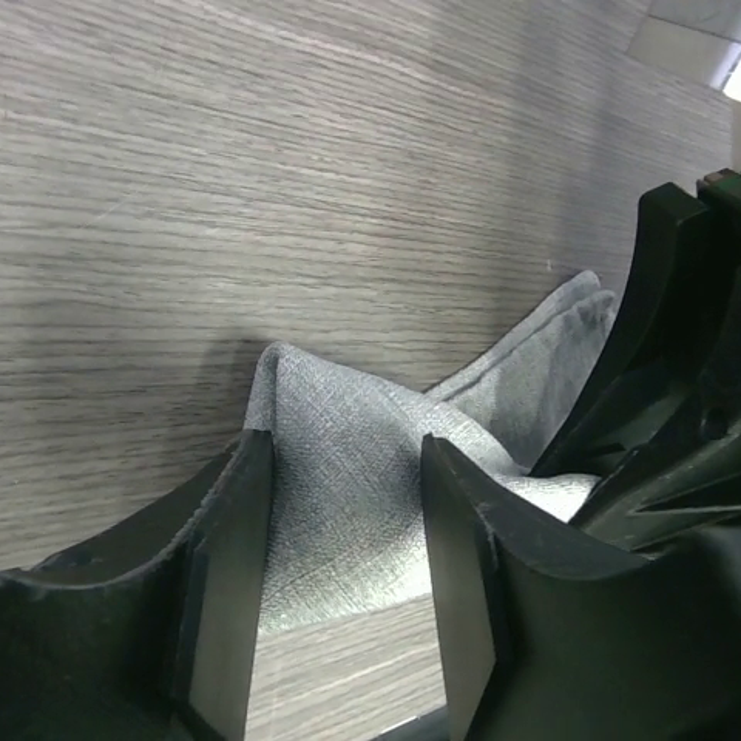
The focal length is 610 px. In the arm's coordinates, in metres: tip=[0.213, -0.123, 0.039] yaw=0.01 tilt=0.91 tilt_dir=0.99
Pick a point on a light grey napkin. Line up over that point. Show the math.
Light grey napkin: at (346, 541)
Going straight down, the gripper lands at: (340, 446)
Error right in the image ≈ -0.002 m
Error up in the image ≈ -0.022 m
Image right, in the arm's axes = (cos(yaw), sin(yaw)) = (cos(0.01), sin(0.01)) = (1.000, 0.010)
Image up, in the arm's axes = (-sin(yaw), cos(yaw)) = (-0.010, 1.000)
Move = error right * image right + error up * image up = -0.002 * (1.000, 0.010) + (-0.022) * (-0.010, 1.000) = (-0.002, -0.022) m
New position = tip + move = (0.213, -0.123) + (-0.002, -0.022) = (0.211, -0.145) m
Distance to move = sqrt((-0.002)^2 + (-0.022)^2) = 0.022 m
Lined up to begin with (within 0.02 m)? 0.022 >= 0.02, so no
